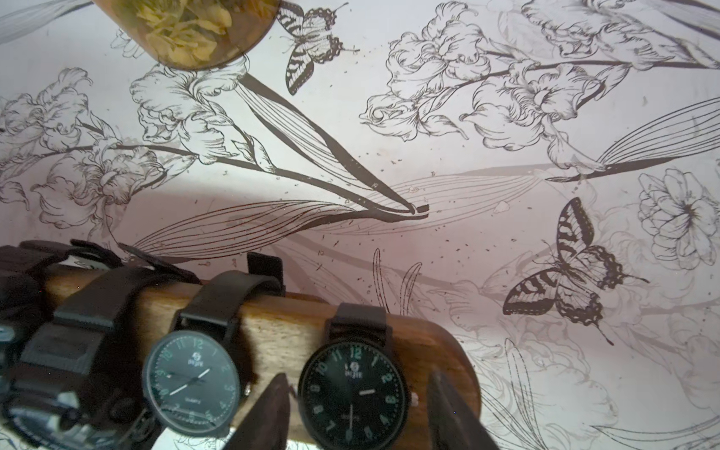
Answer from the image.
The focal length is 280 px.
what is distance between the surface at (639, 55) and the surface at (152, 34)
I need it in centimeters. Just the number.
37.9
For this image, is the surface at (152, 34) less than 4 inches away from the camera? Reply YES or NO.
NO
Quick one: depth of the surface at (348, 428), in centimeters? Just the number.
9.5
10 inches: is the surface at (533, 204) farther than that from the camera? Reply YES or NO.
NO
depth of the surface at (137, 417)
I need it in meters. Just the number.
0.110
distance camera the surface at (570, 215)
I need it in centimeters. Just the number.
19.9
